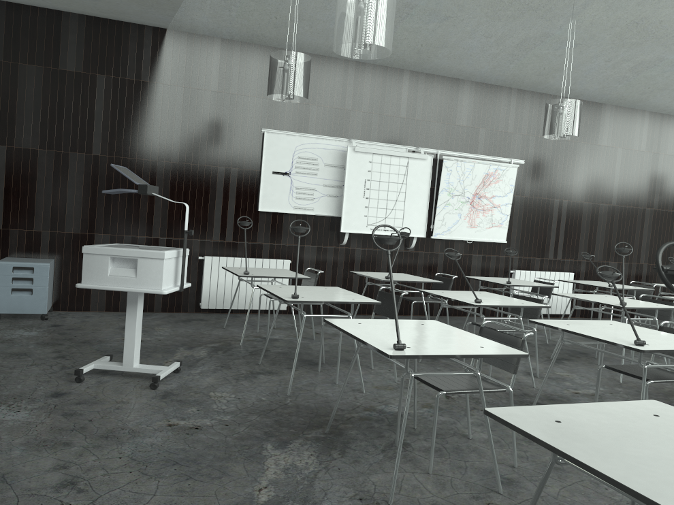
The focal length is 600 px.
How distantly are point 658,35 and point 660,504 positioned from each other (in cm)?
757

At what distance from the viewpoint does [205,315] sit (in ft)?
23.2

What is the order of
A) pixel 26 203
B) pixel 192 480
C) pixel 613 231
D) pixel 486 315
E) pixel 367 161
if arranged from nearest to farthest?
1. pixel 192 480
2. pixel 26 203
3. pixel 367 161
4. pixel 486 315
5. pixel 613 231

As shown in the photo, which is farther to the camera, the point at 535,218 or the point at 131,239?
the point at 535,218

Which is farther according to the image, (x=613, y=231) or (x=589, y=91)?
(x=613, y=231)

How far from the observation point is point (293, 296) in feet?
13.5

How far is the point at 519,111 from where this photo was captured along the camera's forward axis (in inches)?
337

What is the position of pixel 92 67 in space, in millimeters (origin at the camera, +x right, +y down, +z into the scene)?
(-2692, -2041, 6626)

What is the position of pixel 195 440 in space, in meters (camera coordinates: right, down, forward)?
(-0.74, 0.99, 3.18)

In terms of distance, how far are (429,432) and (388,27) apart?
242 centimetres

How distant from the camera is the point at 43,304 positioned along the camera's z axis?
6.08 m

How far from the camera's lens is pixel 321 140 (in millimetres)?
7533

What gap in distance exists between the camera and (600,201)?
9.15 metres

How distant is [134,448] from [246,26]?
5280mm

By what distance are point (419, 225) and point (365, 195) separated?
84 centimetres

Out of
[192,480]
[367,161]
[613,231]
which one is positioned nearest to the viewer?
[192,480]

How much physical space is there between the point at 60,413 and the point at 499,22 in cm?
611

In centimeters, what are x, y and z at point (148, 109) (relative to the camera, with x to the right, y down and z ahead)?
(-215, -162, 684)

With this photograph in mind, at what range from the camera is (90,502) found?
245 centimetres

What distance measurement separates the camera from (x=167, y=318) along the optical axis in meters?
6.69

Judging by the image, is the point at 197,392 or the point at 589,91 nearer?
the point at 197,392

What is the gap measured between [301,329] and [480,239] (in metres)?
4.83

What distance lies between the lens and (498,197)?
8374 mm
